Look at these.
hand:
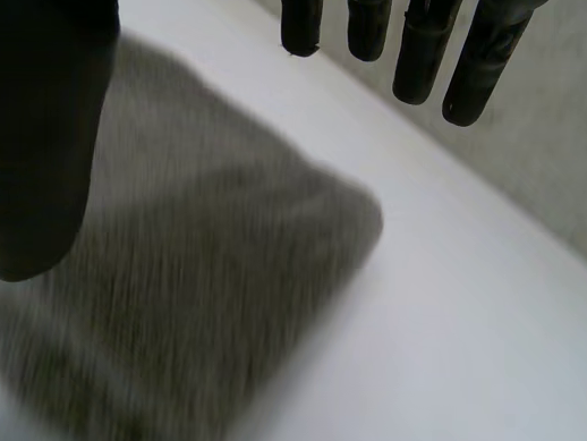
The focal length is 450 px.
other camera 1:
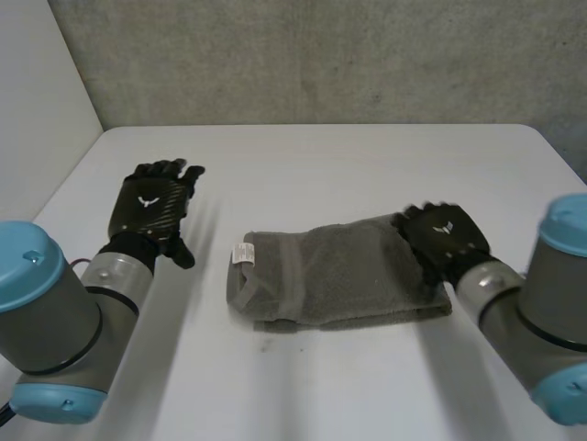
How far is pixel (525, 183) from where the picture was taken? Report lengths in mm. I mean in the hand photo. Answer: 623 millimetres.
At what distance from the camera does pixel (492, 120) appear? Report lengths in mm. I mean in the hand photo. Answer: 621 millimetres.
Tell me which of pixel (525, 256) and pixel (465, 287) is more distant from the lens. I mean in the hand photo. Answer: Pixel (525, 256).
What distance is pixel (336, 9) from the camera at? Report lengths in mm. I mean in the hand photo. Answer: 686 millimetres.
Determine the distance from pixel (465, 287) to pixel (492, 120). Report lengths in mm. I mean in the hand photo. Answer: 282 millimetres.
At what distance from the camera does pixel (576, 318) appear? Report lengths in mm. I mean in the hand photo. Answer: 501 millimetres.
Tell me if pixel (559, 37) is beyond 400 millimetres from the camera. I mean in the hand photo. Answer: Yes.
